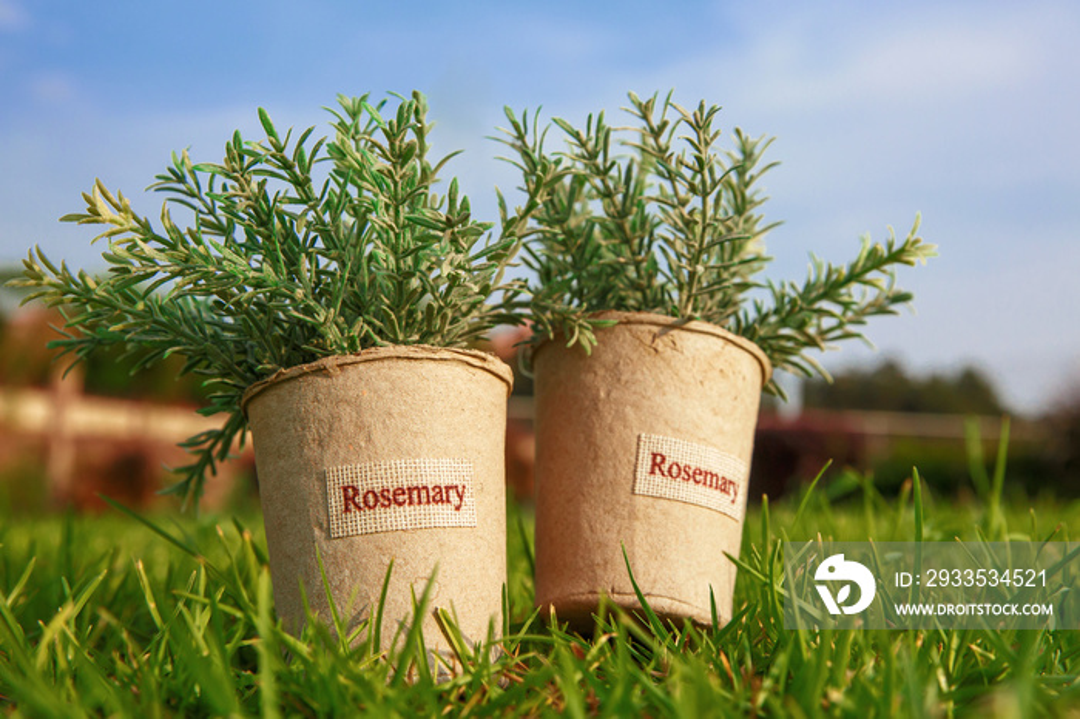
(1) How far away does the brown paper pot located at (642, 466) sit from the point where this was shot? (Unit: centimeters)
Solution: 40.4 cm
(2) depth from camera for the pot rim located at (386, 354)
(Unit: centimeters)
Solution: 36.5 cm
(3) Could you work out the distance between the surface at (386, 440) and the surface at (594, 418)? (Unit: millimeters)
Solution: 81 mm
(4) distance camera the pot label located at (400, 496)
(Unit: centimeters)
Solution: 36.3 cm
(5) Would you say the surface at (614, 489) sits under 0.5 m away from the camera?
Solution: yes
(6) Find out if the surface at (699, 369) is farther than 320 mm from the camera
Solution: yes
